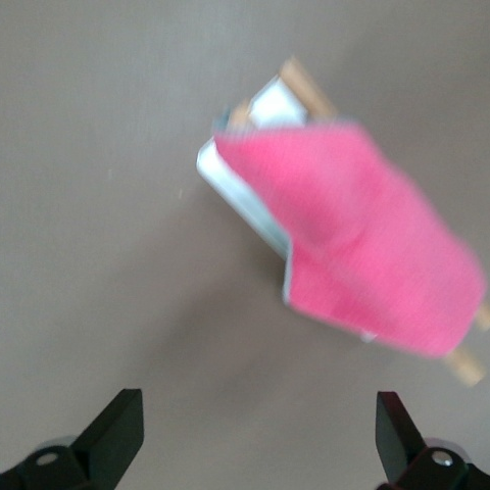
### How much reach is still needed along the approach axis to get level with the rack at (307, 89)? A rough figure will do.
Around 8 cm

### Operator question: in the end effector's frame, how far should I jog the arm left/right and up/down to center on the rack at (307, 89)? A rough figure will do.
Right: 2 cm, then up: 15 cm

